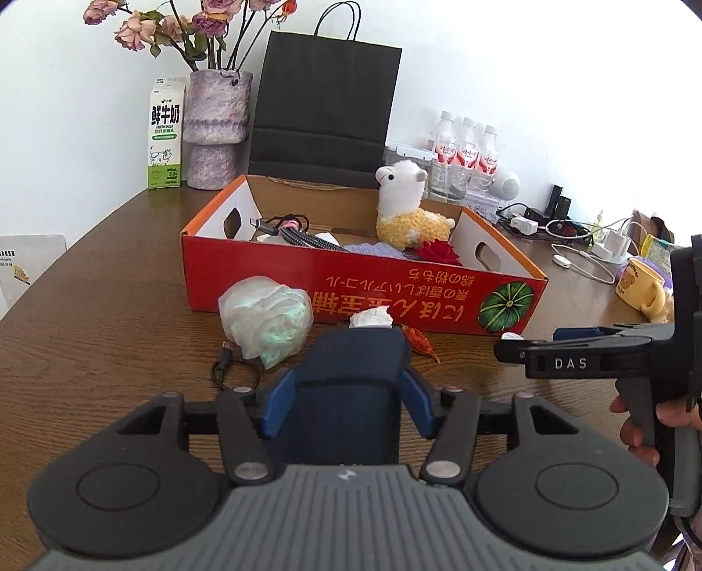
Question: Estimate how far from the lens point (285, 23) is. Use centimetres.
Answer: roughly 51.0 centimetres

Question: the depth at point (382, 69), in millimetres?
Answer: roughly 505 millimetres

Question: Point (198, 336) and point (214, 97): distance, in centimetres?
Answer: roughly 47.5 centimetres

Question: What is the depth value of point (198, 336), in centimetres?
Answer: roughly 24.2 centimetres

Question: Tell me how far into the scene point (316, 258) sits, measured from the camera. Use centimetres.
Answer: roughly 24.3 centimetres

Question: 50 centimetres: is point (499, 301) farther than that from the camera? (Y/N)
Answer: N

